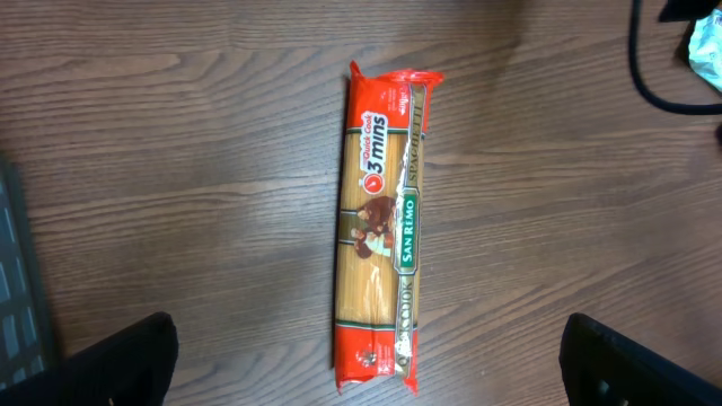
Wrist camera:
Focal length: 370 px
How far must the end effector move forward until its tips are level with the san remo spaghetti pack at (381, 226)? Use a full sentence. The fingertips would draw level with the san remo spaghetti pack at (381, 226) after a forward move of 22.1 cm.
how far sideways is the san remo spaghetti pack at (381, 226) from the tool tip
Use a full sentence. For the fingers to line up with the san remo spaghetti pack at (381, 226), the hand should shift 1.8 cm to the right.
